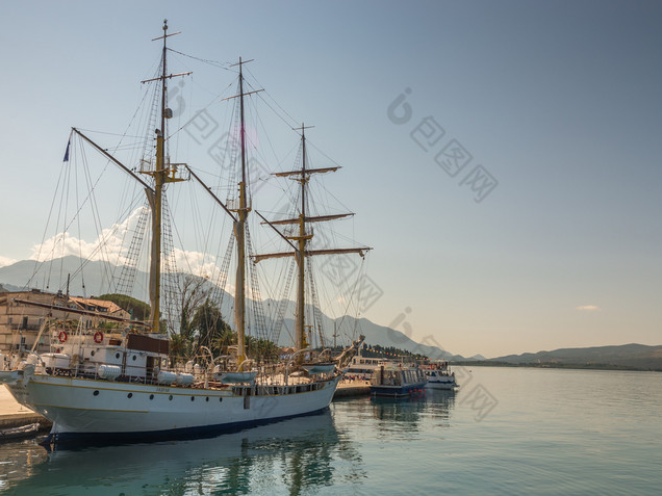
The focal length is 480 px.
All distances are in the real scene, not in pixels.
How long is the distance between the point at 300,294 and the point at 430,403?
85.3 feet

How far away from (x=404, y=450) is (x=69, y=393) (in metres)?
20.3

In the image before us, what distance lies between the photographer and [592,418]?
176ft

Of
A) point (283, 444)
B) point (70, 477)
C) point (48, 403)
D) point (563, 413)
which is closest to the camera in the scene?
point (70, 477)

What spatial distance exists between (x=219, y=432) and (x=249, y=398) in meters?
3.87

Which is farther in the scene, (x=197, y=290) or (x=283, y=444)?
(x=197, y=290)

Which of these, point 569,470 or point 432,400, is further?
point 432,400

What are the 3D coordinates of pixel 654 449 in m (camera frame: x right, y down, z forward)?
(23.24, 14.54, 34.89)

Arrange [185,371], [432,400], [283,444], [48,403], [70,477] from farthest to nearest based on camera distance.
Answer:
[432,400]
[185,371]
[283,444]
[48,403]
[70,477]

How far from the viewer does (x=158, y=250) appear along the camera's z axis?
36.3 meters

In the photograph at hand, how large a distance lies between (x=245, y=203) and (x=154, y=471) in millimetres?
27101

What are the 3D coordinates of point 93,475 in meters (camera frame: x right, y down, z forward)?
(-10.89, 10.44, 21.80)

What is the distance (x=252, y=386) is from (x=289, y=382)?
11060 mm

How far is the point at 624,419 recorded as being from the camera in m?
53.5

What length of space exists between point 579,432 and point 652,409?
3524 cm

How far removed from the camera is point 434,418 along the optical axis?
163 ft

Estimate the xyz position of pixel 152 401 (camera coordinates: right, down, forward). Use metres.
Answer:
(-11.14, 9.61, 29.75)

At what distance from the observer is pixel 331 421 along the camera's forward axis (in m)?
44.5

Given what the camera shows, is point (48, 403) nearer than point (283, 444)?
Yes

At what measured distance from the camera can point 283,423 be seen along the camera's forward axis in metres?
41.4

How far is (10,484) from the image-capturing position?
1973cm

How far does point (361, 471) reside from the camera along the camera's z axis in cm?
2504

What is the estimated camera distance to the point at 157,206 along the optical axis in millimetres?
37358
